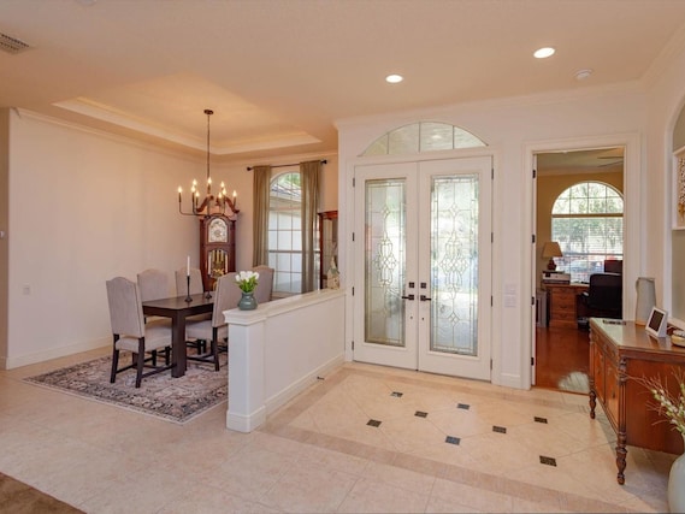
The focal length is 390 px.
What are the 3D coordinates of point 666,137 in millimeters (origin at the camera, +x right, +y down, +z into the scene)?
(2571, -946, 2988)

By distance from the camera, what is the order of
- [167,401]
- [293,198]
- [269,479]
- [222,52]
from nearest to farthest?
[269,479]
[222,52]
[167,401]
[293,198]

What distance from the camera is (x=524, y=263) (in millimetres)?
3847

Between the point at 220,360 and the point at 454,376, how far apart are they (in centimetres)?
280

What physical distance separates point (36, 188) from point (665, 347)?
6435 millimetres

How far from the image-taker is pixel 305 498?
7.45 ft

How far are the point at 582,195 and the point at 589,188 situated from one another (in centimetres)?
18

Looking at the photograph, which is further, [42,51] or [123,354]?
[123,354]

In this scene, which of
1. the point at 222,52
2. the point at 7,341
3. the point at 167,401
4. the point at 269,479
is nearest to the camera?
the point at 269,479

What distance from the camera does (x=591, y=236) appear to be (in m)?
7.29

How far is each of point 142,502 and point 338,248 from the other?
10.3 feet

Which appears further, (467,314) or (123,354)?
(123,354)

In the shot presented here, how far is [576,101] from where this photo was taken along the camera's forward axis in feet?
12.0

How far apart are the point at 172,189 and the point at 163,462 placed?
4.91 metres

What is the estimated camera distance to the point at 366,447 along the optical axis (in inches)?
111

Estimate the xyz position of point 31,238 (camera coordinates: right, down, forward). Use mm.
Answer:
(-3768, -220, 4860)

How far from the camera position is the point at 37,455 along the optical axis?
2.78 m

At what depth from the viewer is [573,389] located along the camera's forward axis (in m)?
3.85

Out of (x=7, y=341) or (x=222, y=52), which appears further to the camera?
(x=7, y=341)

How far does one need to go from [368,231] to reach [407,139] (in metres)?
1.15

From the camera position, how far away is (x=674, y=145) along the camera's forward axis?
292 centimetres

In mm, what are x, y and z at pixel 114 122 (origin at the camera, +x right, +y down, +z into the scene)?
(-2960, -1759, 5175)

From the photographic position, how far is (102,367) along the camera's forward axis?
4.64m
